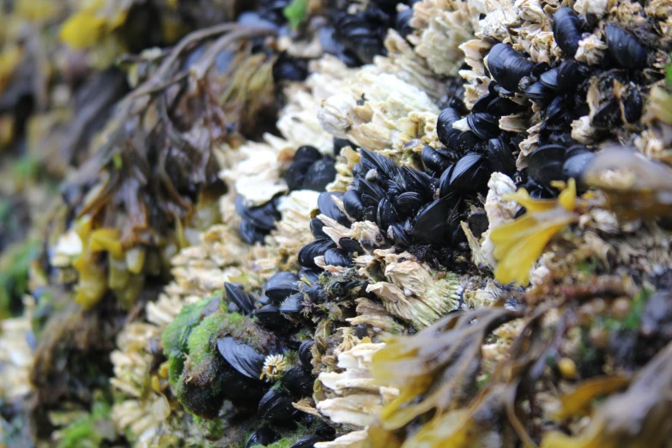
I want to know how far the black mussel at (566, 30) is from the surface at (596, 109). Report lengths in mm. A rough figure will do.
Approx. 50 millimeters.
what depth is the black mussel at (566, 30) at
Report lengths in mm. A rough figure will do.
Approx. 406 millimeters.
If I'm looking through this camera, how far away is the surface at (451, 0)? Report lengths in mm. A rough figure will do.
Approx. 532 millimeters.
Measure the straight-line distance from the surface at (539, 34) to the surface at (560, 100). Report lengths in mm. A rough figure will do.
Approx. 45 millimeters.
